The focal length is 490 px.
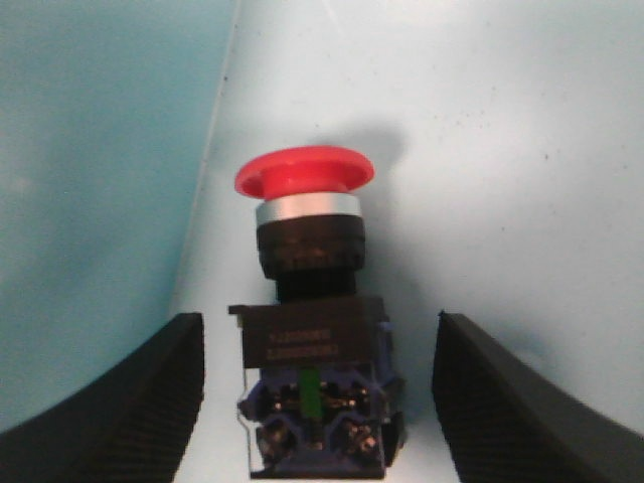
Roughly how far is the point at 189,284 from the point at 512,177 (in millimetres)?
113

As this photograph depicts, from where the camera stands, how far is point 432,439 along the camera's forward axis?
15.1 centimetres

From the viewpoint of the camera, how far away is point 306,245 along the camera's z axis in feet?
0.43

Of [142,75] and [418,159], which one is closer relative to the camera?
[142,75]

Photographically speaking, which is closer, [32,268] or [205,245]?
[32,268]

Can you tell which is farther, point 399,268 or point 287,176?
point 399,268

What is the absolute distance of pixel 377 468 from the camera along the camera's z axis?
115mm

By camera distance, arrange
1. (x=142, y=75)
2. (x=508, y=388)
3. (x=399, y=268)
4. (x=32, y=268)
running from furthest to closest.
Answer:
1. (x=399, y=268)
2. (x=142, y=75)
3. (x=32, y=268)
4. (x=508, y=388)

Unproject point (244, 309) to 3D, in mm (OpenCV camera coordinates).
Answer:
(-20, 21, 130)

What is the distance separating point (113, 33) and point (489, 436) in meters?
0.13

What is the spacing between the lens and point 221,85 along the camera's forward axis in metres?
0.17

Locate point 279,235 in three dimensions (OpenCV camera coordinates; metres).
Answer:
(-0.011, 0.002, 0.133)

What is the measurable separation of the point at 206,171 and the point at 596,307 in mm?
131

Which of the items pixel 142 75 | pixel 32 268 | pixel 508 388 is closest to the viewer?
pixel 508 388

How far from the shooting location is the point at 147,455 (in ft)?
0.27

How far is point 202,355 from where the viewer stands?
11.4cm

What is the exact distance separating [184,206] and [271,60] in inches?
2.48

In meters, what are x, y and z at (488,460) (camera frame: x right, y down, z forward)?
(0.030, 0.040, 0.087)

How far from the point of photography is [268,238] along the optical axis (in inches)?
5.34

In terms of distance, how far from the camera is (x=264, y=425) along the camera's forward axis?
0.12 m

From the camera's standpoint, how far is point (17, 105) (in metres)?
0.11

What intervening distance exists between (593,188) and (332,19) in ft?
0.35

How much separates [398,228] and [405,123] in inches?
1.45
